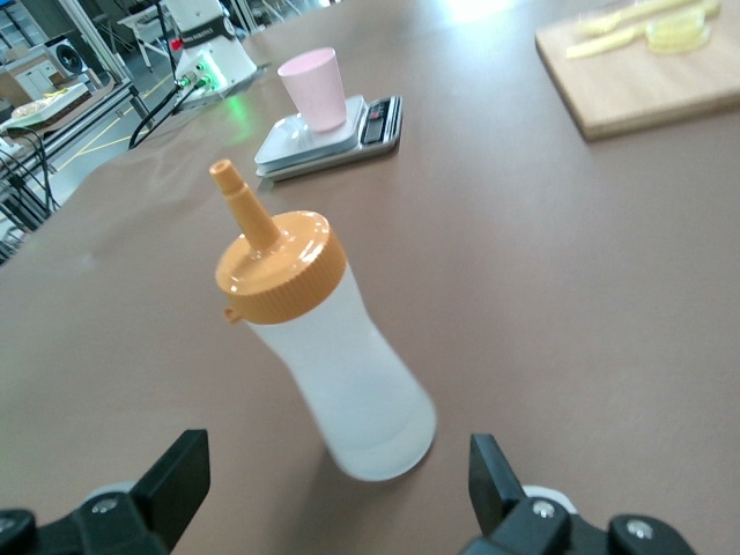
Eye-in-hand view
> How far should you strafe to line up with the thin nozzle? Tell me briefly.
Maybe 3.7 centimetres left.
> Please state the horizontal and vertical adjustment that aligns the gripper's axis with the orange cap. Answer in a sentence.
Translate 2.3 centimetres left and 6.3 centimetres up.
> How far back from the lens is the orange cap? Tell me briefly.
Estimated at 17.2 centimetres.
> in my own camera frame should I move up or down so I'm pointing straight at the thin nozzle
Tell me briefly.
Up, as the camera sees it.
